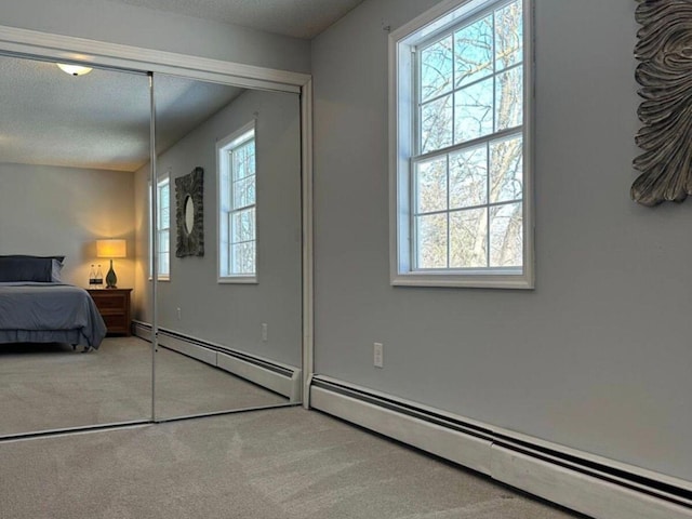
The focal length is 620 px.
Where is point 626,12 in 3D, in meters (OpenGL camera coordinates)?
(0.89, 0.78, -1.97)

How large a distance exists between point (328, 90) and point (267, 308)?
4.53 ft

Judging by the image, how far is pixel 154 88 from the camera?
349 cm

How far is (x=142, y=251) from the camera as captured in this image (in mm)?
3578

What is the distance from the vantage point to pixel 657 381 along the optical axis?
74.3 inches

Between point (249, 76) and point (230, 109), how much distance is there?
23 cm

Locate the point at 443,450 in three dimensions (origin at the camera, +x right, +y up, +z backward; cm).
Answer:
(42, -82, -267)

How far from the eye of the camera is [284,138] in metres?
3.91

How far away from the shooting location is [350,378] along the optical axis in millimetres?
3467

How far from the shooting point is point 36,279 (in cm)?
333

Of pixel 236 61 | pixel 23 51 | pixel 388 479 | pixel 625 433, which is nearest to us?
pixel 625 433

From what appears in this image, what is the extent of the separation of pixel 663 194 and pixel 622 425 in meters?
0.74

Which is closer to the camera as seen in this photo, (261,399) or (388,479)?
(388,479)

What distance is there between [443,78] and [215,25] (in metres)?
1.47

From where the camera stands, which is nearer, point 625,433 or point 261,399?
point 625,433

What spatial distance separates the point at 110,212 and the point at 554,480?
270cm

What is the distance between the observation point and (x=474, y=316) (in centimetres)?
261

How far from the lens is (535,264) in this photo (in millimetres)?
2297

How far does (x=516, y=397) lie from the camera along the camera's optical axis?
240 centimetres

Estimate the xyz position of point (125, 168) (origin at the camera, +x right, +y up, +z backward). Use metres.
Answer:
(-1.26, 0.52, -3.58)

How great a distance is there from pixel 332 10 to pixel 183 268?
169cm

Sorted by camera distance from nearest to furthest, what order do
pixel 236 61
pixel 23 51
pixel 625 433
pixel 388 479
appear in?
pixel 625 433 → pixel 388 479 → pixel 23 51 → pixel 236 61

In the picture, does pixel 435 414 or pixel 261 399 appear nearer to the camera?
pixel 435 414
